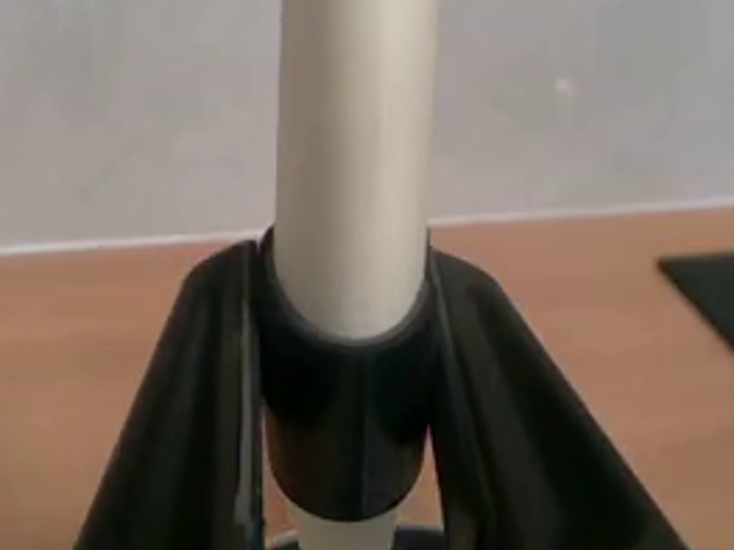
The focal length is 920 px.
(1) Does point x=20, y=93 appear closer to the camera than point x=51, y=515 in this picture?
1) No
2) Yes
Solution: 1
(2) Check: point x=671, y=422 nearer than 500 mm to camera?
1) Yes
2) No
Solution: 2
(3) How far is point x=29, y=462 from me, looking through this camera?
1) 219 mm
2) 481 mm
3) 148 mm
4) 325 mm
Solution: 2
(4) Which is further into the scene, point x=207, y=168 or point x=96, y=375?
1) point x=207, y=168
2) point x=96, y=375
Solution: 1
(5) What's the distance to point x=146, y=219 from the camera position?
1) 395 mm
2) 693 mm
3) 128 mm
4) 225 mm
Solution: 2
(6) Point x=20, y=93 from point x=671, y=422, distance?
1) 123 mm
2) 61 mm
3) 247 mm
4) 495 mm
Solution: 4
